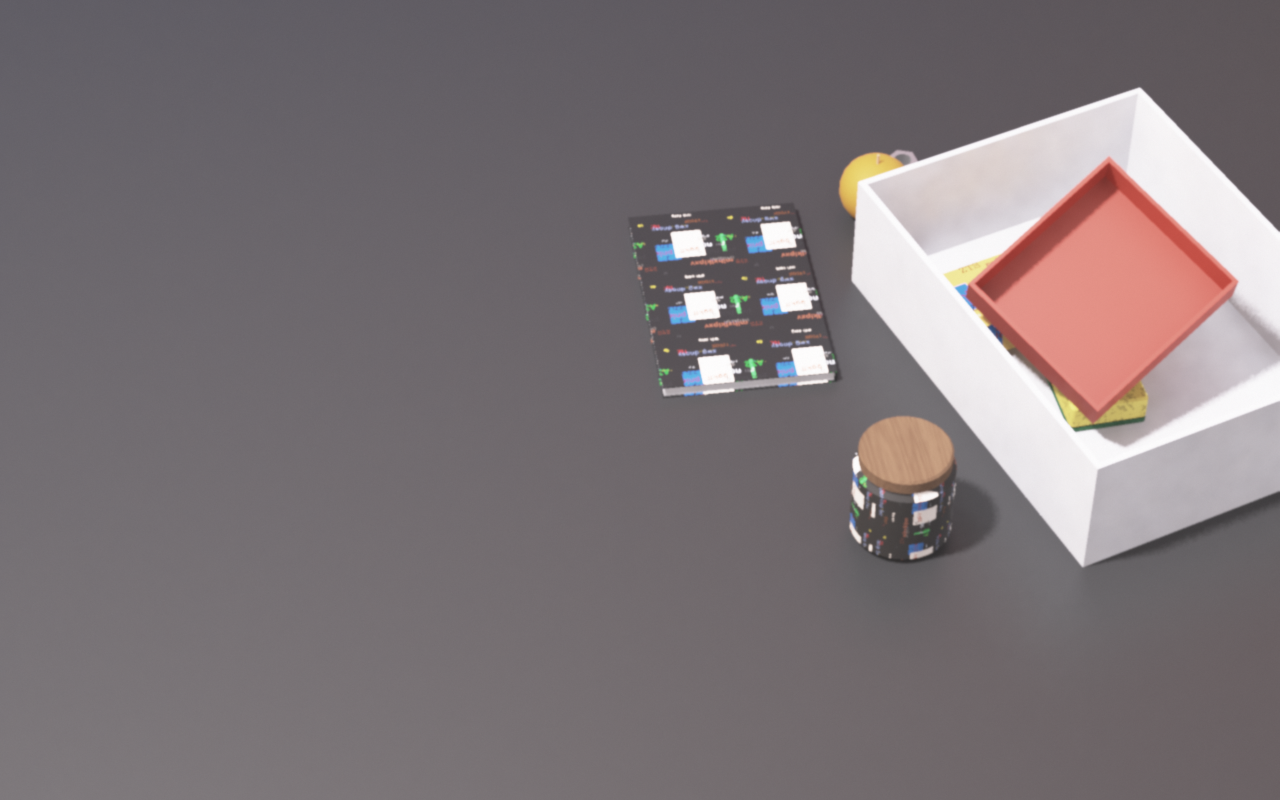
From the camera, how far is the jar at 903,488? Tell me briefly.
Around 2.65 m.
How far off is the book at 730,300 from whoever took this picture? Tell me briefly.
It's roughly 2.92 m from the lens.
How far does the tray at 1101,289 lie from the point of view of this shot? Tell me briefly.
Around 2.82 m.
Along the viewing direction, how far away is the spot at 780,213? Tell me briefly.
I'd say 3.00 m.
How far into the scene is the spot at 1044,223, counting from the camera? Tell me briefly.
It's 2.81 m away.
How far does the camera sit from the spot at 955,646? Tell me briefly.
2.64 m or so.
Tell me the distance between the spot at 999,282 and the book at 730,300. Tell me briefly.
It's about 0.25 m.
